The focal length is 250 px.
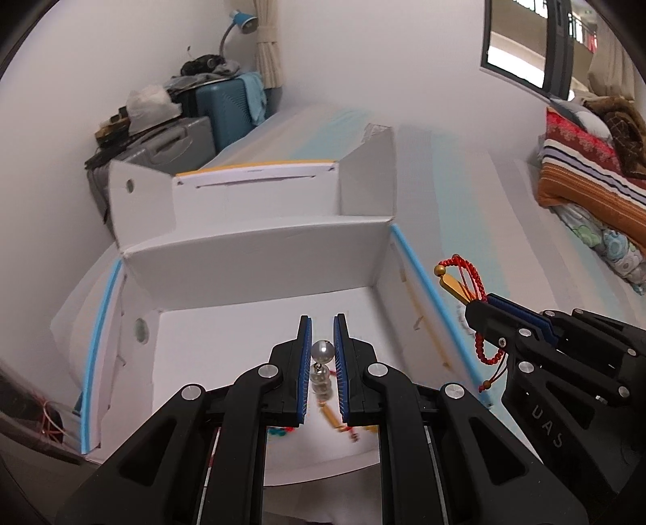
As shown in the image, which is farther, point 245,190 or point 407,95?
point 407,95

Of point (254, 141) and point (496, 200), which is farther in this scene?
point (254, 141)

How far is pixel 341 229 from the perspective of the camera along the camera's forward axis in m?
0.271

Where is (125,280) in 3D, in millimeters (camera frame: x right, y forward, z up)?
(-224, 221, -18)

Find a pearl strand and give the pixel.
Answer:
(322, 350)

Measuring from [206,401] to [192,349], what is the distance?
0.824 ft

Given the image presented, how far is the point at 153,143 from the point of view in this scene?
1.774ft

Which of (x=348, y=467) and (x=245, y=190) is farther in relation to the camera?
(x=245, y=190)

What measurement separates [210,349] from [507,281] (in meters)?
0.508

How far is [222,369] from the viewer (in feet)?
0.842

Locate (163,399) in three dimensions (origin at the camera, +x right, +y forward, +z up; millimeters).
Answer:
(-186, 220, -159)

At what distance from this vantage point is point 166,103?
0.553 metres

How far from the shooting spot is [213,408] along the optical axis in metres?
0.063

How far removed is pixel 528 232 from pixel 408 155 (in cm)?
47.2

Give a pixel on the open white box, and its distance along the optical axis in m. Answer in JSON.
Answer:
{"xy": [250, 263], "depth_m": 0.276}

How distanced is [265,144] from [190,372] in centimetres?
72.9

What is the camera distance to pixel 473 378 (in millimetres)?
154

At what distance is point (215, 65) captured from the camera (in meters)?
0.689

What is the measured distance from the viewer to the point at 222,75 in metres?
0.725
